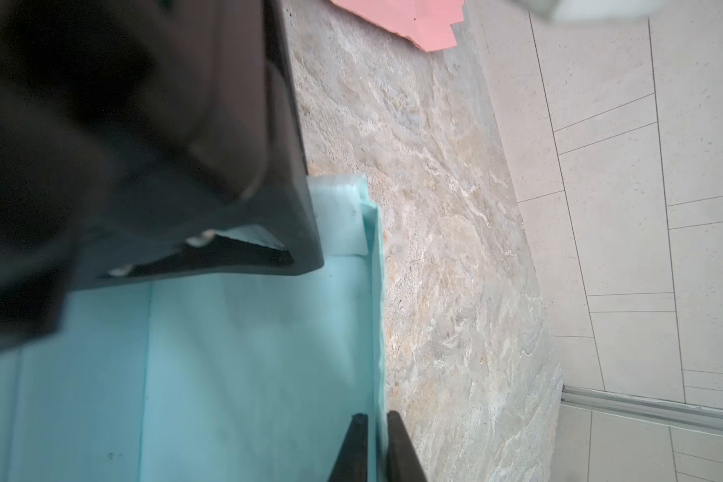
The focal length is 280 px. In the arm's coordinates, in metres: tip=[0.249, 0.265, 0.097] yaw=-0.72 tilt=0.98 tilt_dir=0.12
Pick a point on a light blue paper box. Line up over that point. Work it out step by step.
Light blue paper box: pixel (136, 391)
Spot straight below the gripper: (321, 414)
Gap right in the picture ≈ -0.053 m
Gap up in the picture ≈ 0.008 m
Picture right, in the arm's axes = (cos(yaw), sin(yaw)) = (cos(-0.72), sin(-0.72)) = (0.752, -0.659)
Picture up, in the arm's axes = (-sin(yaw), cos(yaw)) = (0.659, 0.752)
Move = gap right × picture right + gap up × picture up = -0.053 × (0.752, -0.659) + 0.008 × (0.659, 0.752) = (-0.035, 0.041) m
Target = tip + move = (0.249, 0.265) + (-0.035, 0.041) = (0.214, 0.306) m
Distance to move = √((-0.035)² + 0.041²) = 0.054 m
Lined up already (within 0.02 m)? 0.054 ≥ 0.02, so no
